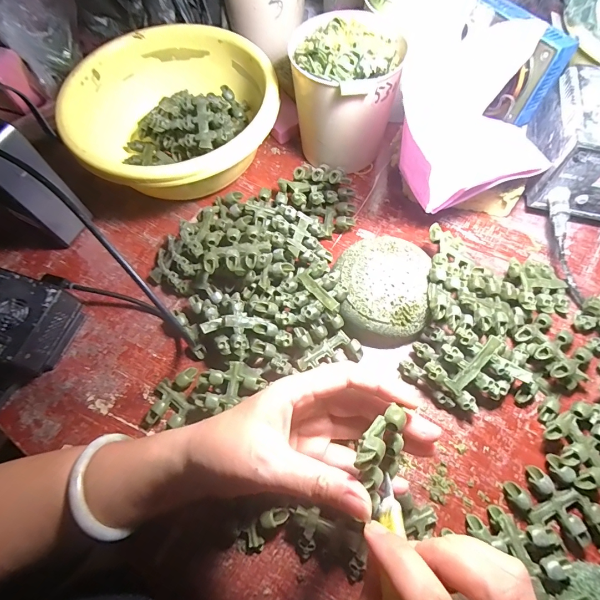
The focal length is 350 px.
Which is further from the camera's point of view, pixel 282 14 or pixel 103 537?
pixel 282 14

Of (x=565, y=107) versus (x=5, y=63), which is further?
(x=5, y=63)

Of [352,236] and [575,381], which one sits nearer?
[575,381]

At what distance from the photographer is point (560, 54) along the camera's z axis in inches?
14.48

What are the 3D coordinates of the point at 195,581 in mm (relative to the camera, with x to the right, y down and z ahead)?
(-79, 213, 265)

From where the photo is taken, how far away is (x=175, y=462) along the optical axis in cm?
22.3

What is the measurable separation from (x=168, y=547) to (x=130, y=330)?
0.193 m

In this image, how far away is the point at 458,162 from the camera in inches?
15.07

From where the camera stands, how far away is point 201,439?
0.723 feet

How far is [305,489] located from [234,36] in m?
0.465

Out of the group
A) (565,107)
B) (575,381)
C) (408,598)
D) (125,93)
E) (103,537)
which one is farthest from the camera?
(125,93)

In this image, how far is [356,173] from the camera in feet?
1.398

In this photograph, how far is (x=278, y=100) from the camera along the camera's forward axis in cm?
37.4

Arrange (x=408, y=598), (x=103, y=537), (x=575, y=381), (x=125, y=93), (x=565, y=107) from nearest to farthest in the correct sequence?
1. (x=408, y=598)
2. (x=103, y=537)
3. (x=575, y=381)
4. (x=565, y=107)
5. (x=125, y=93)

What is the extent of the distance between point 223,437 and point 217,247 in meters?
0.193

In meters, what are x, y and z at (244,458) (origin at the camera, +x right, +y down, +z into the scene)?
(-0.032, 0.091, 0.201)

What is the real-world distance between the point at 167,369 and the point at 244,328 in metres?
0.089

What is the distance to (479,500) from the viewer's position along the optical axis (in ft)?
0.926

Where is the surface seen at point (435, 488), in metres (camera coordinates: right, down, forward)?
(0.110, 0.154, 0.286)

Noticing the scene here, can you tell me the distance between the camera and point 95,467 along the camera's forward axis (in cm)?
24.0

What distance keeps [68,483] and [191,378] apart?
0.114m

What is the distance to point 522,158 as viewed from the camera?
0.366 meters

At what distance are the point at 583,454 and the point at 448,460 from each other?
100 millimetres
